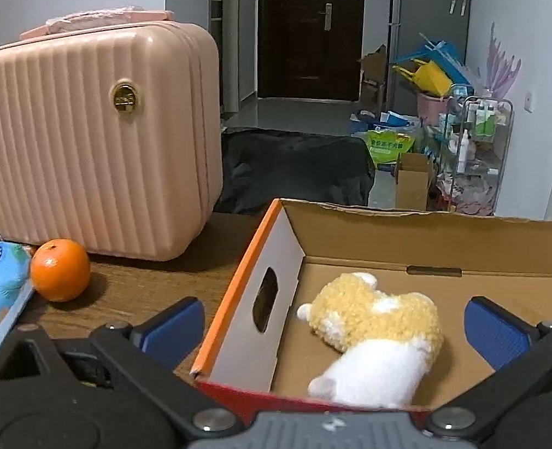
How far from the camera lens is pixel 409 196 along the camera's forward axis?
1.981 m

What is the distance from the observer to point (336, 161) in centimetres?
112.5

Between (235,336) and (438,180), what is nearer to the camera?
(235,336)

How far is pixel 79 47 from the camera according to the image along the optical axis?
309mm

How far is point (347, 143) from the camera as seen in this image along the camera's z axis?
1.105 metres

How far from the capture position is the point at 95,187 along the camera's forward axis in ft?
1.225

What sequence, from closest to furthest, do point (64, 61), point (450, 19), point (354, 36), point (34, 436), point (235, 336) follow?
point (34, 436), point (235, 336), point (64, 61), point (450, 19), point (354, 36)

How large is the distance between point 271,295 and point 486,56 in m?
2.332

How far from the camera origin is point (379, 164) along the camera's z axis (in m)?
2.464

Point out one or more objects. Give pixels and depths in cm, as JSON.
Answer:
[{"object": "cardboard box", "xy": [491, 240], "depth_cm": 36.6}]

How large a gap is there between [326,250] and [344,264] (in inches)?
0.95

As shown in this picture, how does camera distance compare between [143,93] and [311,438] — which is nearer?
[311,438]

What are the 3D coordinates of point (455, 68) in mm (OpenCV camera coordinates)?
(991, -880, 2019)

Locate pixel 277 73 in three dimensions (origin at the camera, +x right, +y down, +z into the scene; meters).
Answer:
(-0.009, -1.733, 4.511)

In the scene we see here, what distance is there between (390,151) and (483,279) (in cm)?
217.1

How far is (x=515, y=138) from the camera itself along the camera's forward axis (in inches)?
63.56

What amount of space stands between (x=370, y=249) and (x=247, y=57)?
424.1 cm

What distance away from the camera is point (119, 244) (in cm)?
40.1
